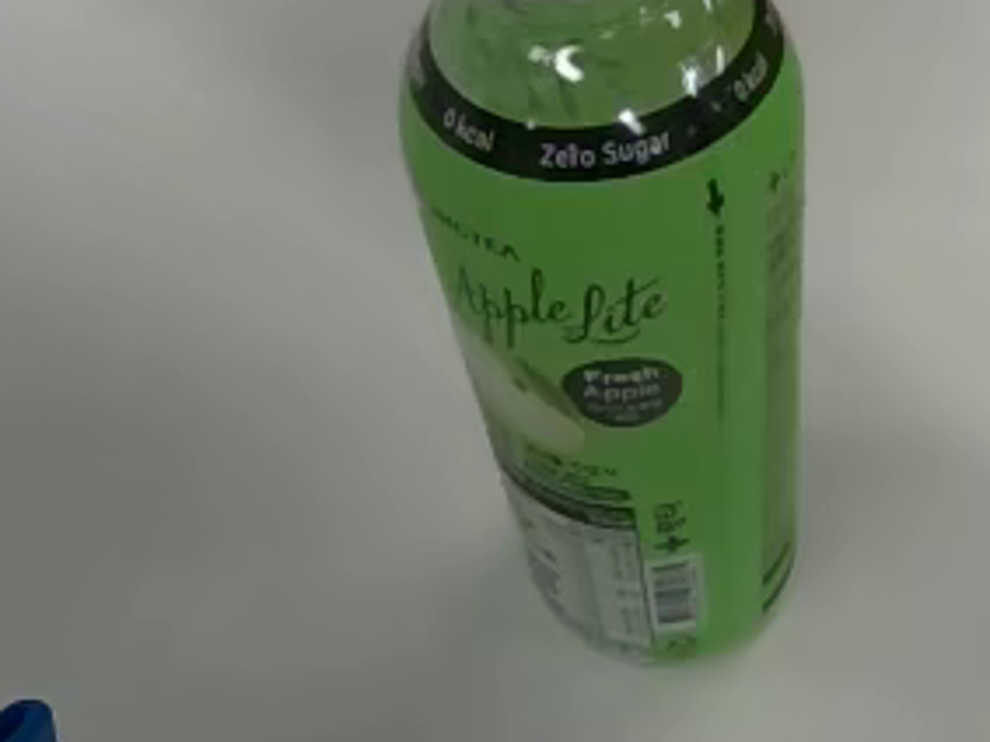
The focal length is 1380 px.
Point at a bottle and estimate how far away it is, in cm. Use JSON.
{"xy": [603, 159], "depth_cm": 18.8}
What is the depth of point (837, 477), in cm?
34.2
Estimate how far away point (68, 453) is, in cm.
36.9
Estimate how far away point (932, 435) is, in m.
0.346
